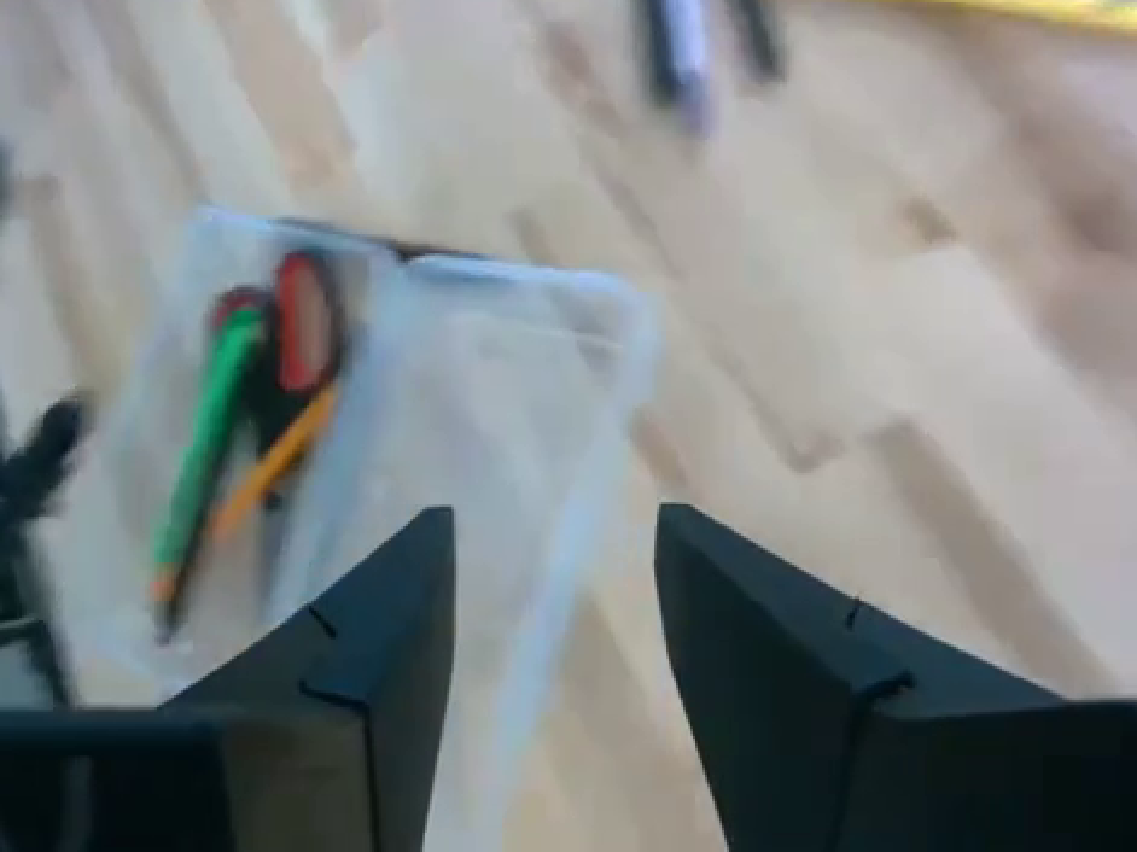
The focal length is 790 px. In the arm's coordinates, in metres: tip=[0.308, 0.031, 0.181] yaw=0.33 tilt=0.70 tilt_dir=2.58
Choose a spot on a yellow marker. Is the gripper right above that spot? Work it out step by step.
Yellow marker: at (1126, 22)
Where the gripper would land: (780, 549)
Offset right in the image ≈ 0.116 m
Offset up in the image ≈ 0.168 m
Image right, in the arm's axes = (cos(yaw), sin(yaw)) = (cos(0.33), sin(0.33)) = (0.946, 0.324)
Image up, in the arm's axes = (-sin(yaw), cos(yaw)) = (-0.324, 0.946)
Move = offset right × image right + offset up × image up = 0.116 × (0.946, 0.324) + 0.168 × (-0.324, 0.946) = (0.055, 0.197) m
Target = tip + move = (0.308, 0.031) + (0.055, 0.197) = (0.363, 0.228) m
Length of the move = √(0.055² + 0.197²) = 0.205 m
Lined up (within 0.02 m)? 0.205 ≥ 0.02, so no
